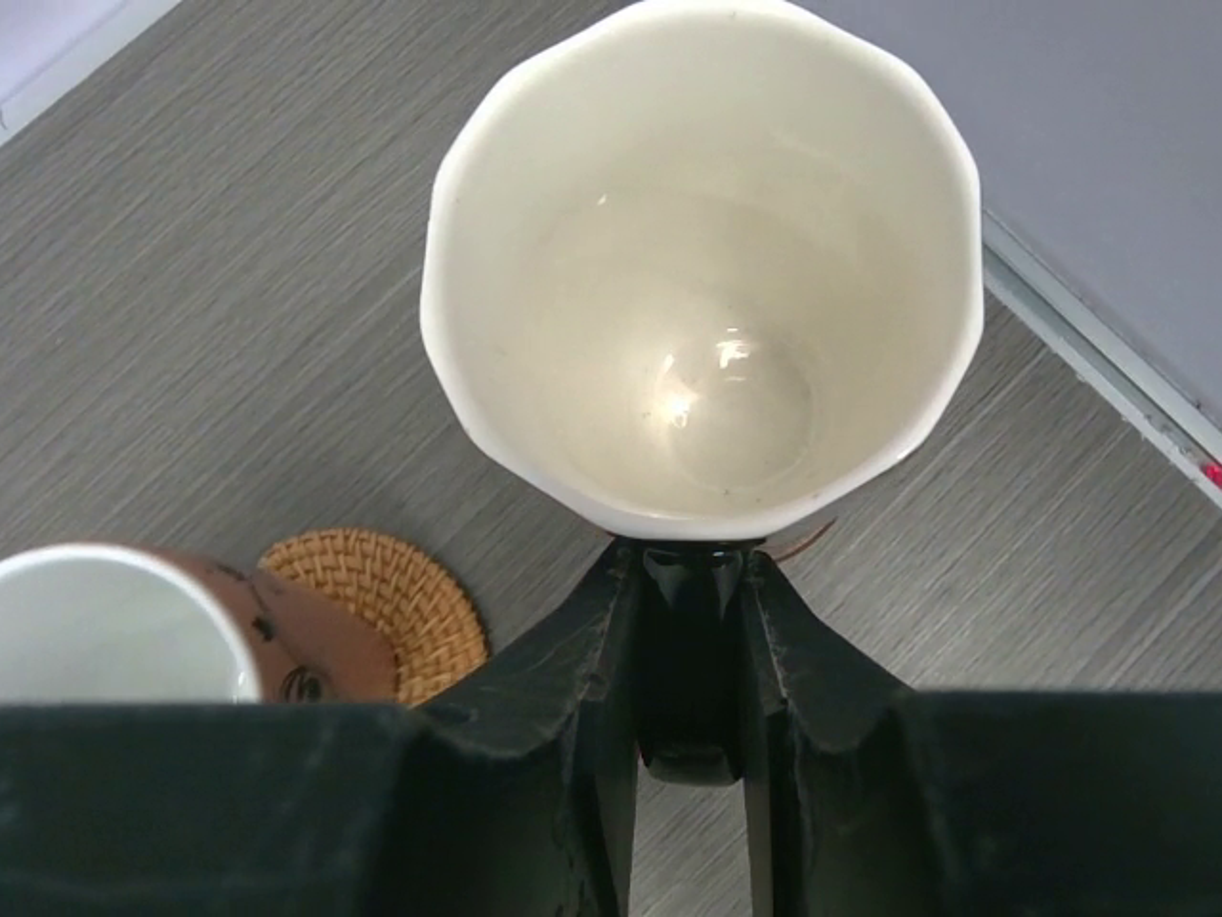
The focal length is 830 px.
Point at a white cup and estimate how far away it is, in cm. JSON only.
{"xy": [703, 285], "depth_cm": 15.3}
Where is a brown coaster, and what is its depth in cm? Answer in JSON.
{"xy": [356, 564], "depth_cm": 27.0}
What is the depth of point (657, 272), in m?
0.149
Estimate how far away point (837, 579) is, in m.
0.273
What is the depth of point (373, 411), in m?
0.286
